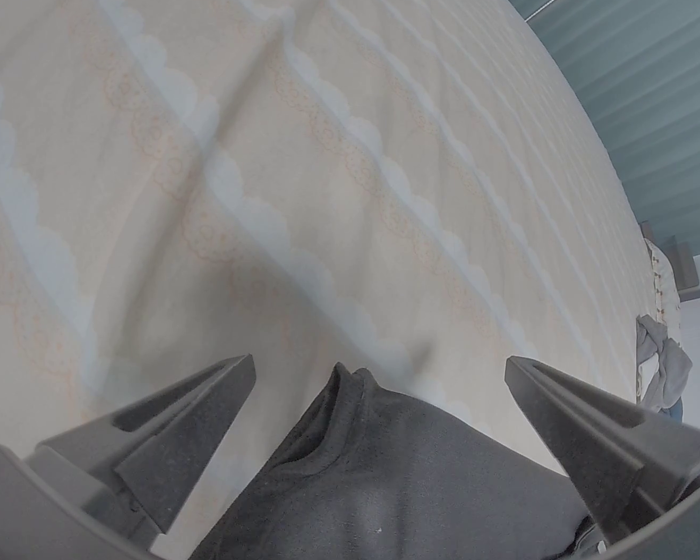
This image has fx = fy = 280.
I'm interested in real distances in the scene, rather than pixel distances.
**Question:** how far apart the spot at (626, 162) and the spot at (351, 455)
**Answer:** About 169.8 cm.

**Question:** Does the spot at (626, 162) appear closer to the camera than the spot at (351, 455) in this picture? (yes/no)
**Answer:** No.

**Question:** What distance separates the spot at (340, 76) from the spot at (489, 279)?
**Answer:** That's roughly 16.4 cm.

**Question:** I'd like to know the distance between the spot at (346, 77) and the spot at (368, 260).
**Answer:** About 11.2 cm apart.

